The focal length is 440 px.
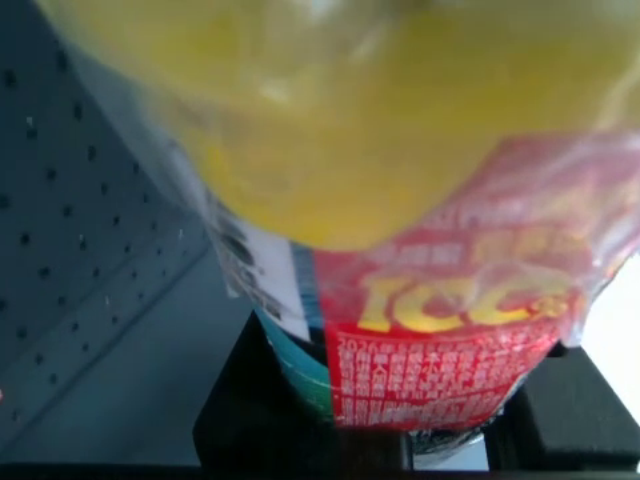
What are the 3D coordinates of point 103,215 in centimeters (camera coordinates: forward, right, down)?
(28.8, -13.5, -1.5)

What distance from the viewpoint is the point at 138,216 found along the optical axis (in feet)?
1.031

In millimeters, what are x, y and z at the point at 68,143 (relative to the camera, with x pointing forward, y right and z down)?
(251, -136, -52)

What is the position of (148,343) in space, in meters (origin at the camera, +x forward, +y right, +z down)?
(0.340, -0.127, 0.078)

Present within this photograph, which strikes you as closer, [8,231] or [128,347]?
[8,231]

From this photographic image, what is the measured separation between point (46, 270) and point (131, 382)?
0.339 feet

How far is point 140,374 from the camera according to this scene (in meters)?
0.326

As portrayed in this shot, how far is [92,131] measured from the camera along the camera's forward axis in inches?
10.28

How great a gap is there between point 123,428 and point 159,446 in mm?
27

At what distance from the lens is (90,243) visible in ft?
0.935

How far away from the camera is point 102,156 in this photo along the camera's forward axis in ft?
0.895

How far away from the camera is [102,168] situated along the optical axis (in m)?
0.276

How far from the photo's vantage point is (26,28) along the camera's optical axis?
213mm

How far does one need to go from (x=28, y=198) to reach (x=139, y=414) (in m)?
0.161

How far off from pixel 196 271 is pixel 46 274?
0.130 m

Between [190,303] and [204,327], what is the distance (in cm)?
2.4

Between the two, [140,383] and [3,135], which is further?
[140,383]

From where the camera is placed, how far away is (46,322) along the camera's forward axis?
274mm

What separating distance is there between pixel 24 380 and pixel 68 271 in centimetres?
6.9

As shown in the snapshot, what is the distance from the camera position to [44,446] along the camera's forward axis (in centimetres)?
28.6

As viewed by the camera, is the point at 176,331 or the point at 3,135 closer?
the point at 3,135
